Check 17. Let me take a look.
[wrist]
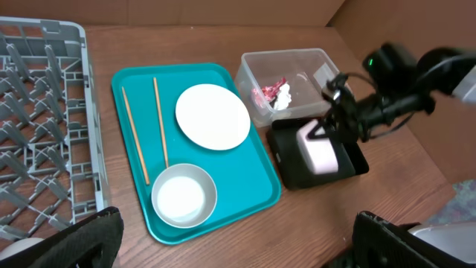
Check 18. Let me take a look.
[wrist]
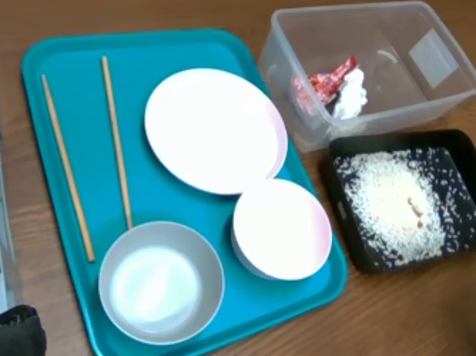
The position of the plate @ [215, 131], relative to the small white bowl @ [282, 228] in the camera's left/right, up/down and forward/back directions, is 8 cm to the left, 12 cm up and 5 cm forward.
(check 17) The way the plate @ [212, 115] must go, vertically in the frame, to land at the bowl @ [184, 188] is down.
